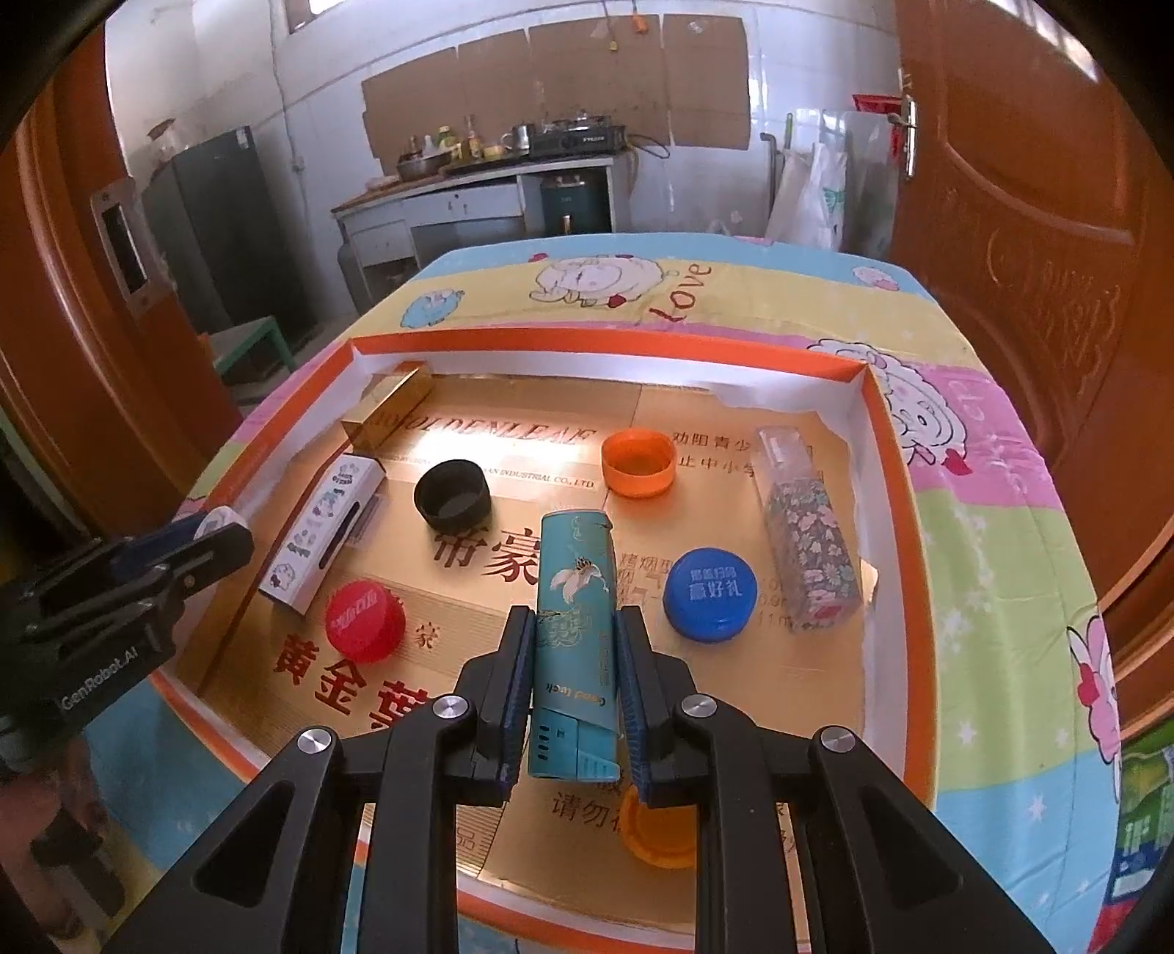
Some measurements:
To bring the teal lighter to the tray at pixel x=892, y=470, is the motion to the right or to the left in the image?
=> right
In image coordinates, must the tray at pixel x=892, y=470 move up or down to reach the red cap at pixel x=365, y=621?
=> down
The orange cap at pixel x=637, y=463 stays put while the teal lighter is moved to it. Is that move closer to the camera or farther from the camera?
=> farther
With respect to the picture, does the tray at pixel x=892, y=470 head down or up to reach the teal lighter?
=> down
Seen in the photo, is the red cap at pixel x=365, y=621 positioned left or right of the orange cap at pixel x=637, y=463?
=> left
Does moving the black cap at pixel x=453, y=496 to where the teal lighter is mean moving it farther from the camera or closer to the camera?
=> closer
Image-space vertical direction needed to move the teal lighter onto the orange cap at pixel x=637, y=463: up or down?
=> up
